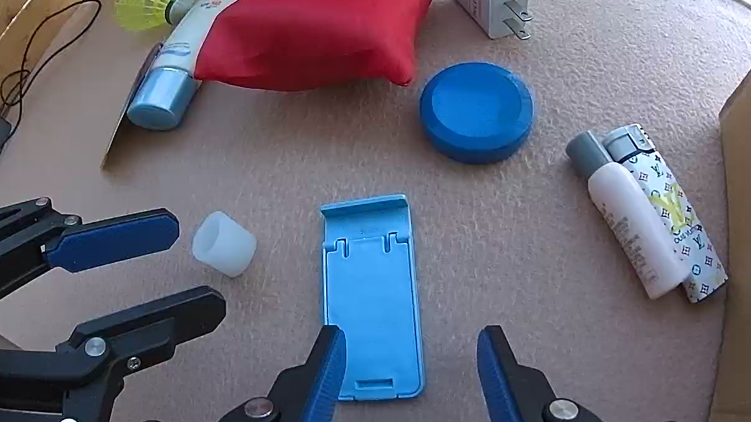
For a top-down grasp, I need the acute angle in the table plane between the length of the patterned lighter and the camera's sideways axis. 69°
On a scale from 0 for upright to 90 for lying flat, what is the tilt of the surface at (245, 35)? 56°
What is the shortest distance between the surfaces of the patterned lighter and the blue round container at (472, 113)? 3 centimetres
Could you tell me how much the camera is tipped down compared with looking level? 64°
